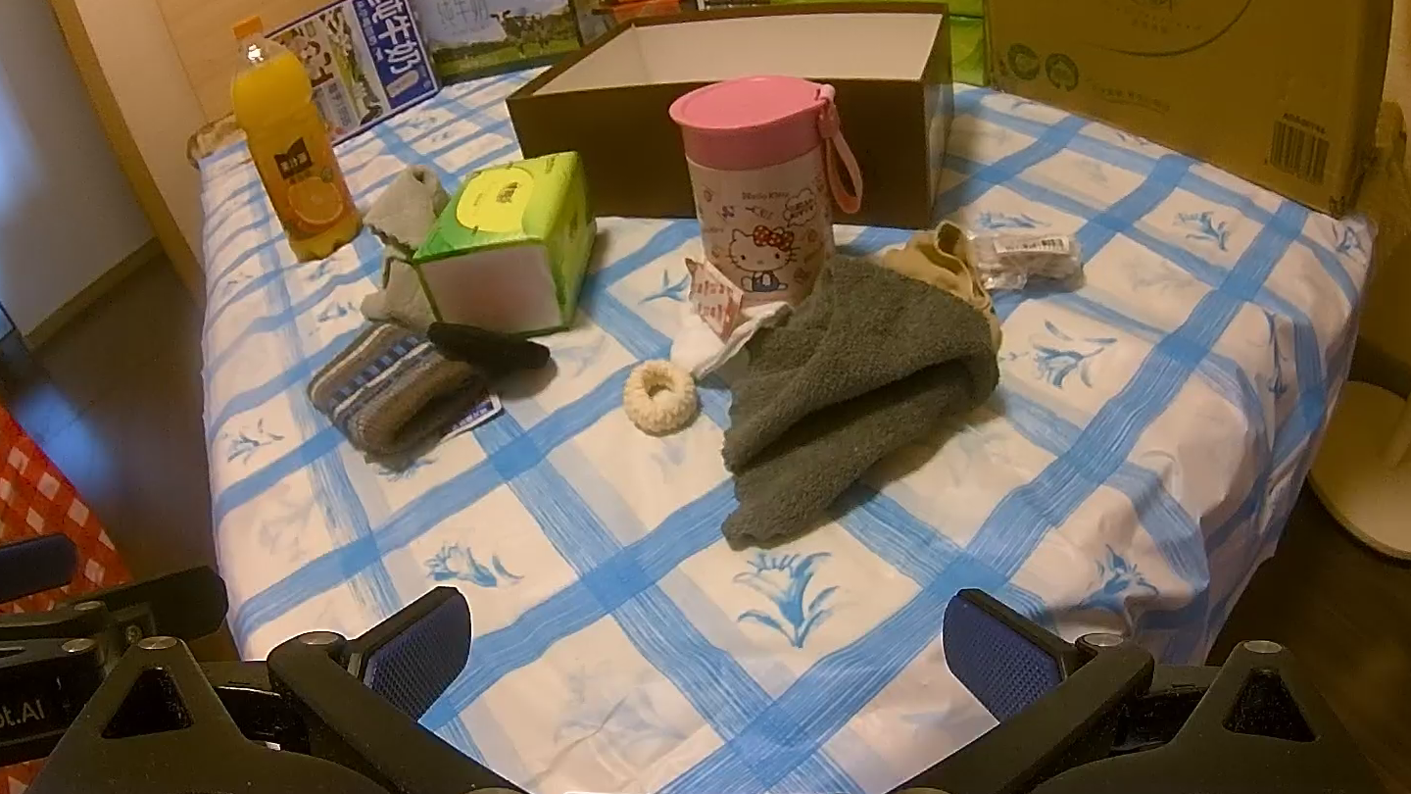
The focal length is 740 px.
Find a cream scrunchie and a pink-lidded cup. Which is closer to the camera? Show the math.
Cream scrunchie: at (661, 393), depth: about 43.2 cm
Pink-lidded cup: at (765, 146), depth: about 39.1 cm
Depths: 39.1 < 43.2
Closer to the camera: pink-lidded cup
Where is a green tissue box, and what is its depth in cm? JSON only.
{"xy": [504, 261], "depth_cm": 46.2}
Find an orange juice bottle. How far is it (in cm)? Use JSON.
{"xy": [275, 110], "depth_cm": 59.6}
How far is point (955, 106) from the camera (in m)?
0.673
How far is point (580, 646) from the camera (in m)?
0.318
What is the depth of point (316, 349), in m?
0.556
